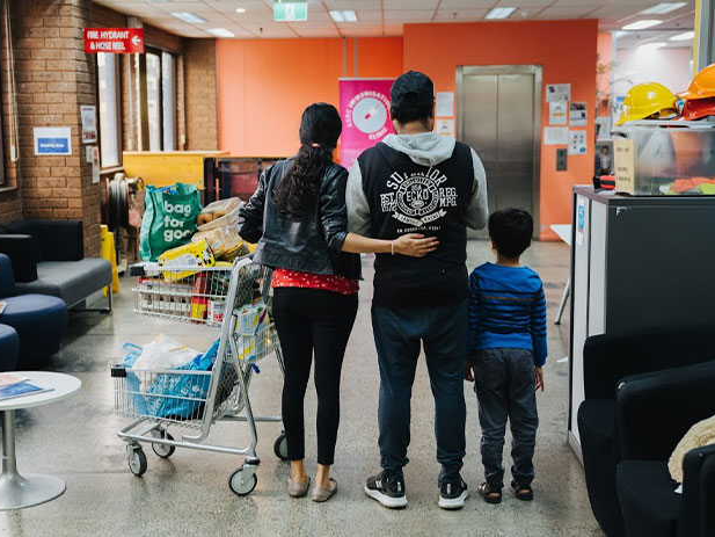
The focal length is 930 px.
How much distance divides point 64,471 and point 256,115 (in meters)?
11.0

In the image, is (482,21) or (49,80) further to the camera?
(482,21)

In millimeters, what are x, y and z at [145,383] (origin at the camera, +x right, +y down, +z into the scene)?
(-873, 472, 3812)

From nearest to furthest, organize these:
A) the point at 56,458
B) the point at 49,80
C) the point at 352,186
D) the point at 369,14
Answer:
the point at 352,186
the point at 56,458
the point at 49,80
the point at 369,14

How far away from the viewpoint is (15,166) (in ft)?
25.8

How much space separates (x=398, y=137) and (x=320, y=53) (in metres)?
11.5

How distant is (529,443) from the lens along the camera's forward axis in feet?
11.7

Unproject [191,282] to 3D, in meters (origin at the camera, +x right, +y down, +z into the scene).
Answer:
(-0.68, 0.06, 3.83)

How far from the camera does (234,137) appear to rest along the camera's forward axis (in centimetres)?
1449

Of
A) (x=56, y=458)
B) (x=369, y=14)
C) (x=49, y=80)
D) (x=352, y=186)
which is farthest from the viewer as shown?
(x=369, y=14)

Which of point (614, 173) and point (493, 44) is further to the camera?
point (493, 44)

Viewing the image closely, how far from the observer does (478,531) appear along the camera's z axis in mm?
3352

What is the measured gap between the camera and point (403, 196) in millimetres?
3264

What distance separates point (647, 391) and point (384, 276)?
39.5 inches

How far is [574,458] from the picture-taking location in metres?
4.12

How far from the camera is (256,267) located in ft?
12.5

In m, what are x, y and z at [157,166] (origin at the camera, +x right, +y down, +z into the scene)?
(-2.17, -1.11, 10.05)

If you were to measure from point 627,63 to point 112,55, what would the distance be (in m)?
11.3

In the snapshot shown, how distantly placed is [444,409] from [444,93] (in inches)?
376

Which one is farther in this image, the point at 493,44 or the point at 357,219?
the point at 493,44

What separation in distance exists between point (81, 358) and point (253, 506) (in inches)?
110

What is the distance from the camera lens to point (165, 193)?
3930 millimetres

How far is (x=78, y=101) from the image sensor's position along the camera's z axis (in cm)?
796
